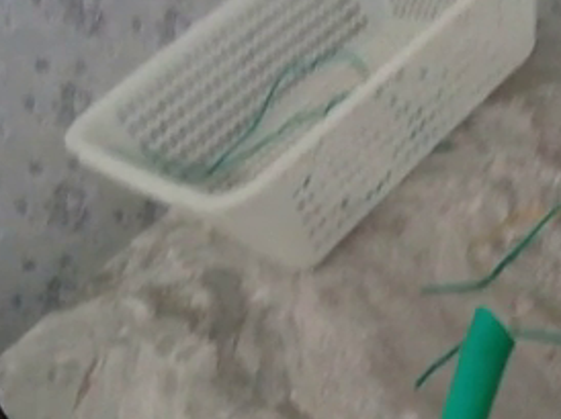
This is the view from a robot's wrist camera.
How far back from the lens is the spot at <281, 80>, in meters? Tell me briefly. The spot at <281, 80> lies at roughly 0.746 m from the camera.
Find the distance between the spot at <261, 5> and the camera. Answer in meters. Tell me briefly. The range from the camera to the spot at <261, 5> is 0.733 m.
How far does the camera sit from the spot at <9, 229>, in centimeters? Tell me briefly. The spot at <9, 229> sits 72.5 cm from the camera.
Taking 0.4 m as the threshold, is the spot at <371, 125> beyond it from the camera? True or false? True
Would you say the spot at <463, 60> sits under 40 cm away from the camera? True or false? False
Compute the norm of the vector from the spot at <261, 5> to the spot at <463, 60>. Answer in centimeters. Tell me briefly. The spot at <463, 60> lies at a distance from the spot at <261, 5> of about 23.3 cm.
